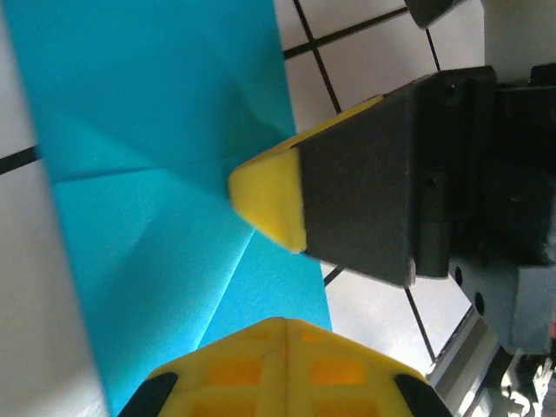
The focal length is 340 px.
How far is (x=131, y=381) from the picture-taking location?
0.114 m

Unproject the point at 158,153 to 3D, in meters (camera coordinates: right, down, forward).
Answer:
(-0.041, -0.020, 0.120)

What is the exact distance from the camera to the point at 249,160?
0.433ft

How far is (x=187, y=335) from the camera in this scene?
0.410ft

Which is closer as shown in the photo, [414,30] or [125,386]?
[125,386]

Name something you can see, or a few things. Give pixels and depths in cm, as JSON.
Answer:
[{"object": "sheet", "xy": [148, 174], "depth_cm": 11.8}]

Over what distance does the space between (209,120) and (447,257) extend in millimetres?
95

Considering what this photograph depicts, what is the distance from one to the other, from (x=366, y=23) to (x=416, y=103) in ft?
0.379

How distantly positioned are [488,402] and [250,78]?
0.931ft

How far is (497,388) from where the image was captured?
0.250 metres

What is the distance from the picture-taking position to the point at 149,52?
0.387 ft

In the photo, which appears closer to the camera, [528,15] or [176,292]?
[528,15]

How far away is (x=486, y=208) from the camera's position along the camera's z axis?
0.097 metres

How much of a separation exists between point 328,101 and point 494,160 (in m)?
0.091

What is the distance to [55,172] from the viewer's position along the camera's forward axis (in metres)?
0.102

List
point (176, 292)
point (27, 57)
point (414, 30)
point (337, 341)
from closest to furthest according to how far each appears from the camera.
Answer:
point (337, 341) → point (27, 57) → point (176, 292) → point (414, 30)

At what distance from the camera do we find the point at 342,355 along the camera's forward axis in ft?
0.234

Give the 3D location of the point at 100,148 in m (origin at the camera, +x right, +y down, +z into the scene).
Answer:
(-0.056, -0.020, 0.109)
